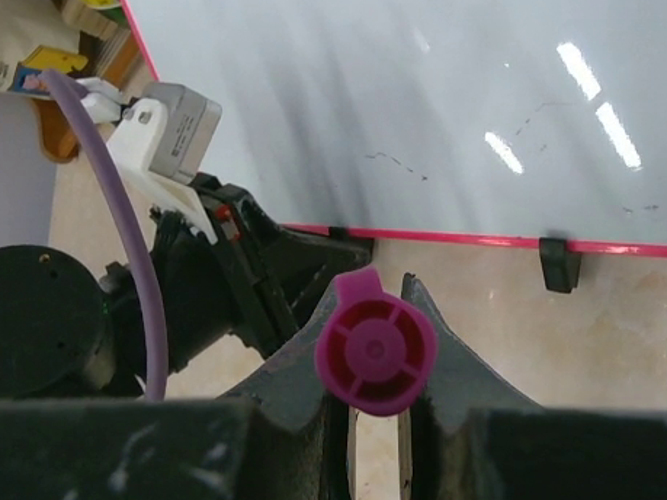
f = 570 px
From the image, the width of the magenta marker is estimated at 15 millimeters.
When the whiteboard and the magenta marker are compared by camera distance, the farther is the whiteboard.
